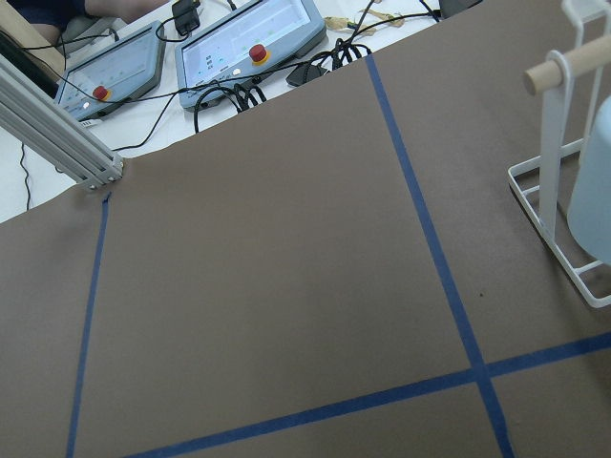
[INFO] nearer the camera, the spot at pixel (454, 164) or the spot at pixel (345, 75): the spot at pixel (454, 164)
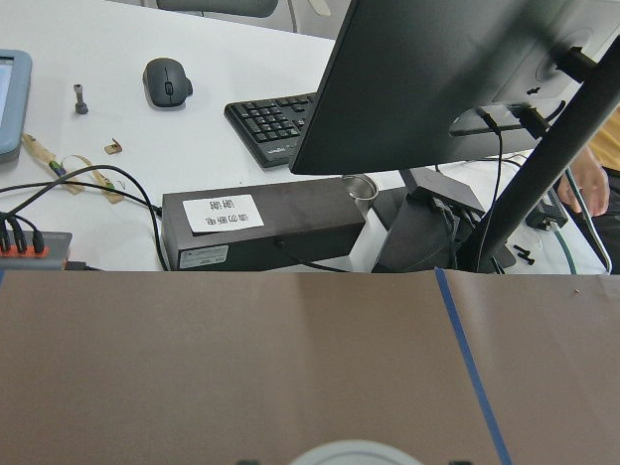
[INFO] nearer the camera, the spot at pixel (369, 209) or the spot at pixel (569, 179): the spot at pixel (569, 179)
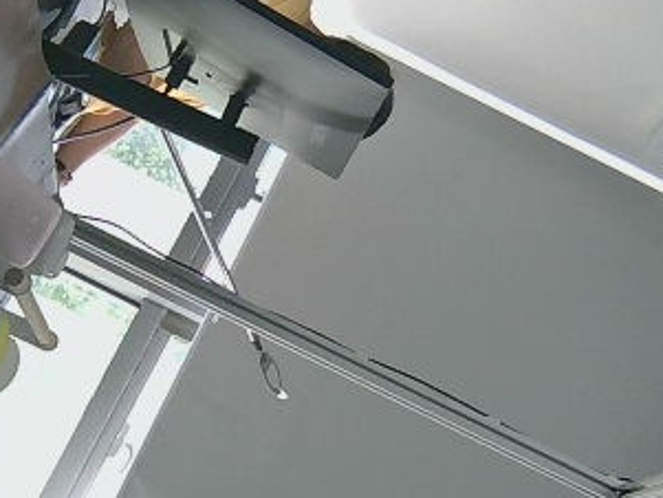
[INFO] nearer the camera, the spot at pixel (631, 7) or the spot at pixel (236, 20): the spot at pixel (236, 20)
